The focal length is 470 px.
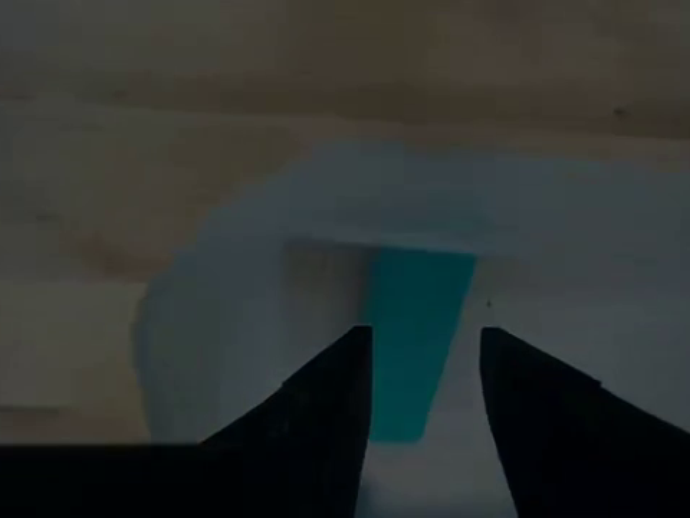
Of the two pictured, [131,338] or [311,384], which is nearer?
[311,384]

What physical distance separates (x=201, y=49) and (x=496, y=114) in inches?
2.59

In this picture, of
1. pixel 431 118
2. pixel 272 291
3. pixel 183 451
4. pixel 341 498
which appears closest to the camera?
pixel 183 451

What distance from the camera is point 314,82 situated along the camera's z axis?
0.103 metres

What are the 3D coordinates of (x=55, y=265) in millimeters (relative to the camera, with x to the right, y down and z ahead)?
(-76, 2, 129)

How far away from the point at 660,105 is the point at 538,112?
29 millimetres

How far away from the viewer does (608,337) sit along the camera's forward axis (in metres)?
0.134

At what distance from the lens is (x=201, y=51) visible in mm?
102

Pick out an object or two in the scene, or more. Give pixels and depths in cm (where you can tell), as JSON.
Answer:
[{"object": "clear tray", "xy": [611, 289]}, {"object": "cyan block", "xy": [413, 341], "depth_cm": 13.6}]

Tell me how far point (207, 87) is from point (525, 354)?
0.283 ft

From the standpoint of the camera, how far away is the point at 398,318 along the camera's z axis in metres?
0.133

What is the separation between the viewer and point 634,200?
0.112 metres

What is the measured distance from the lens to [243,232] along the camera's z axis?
0.122 meters

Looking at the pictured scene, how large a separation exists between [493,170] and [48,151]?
0.105m

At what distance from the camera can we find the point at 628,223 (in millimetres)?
115

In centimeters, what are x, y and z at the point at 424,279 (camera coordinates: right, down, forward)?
(2.2, 0.6, 12.6)

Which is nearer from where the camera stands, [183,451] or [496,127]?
[183,451]

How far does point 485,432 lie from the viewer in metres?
0.154
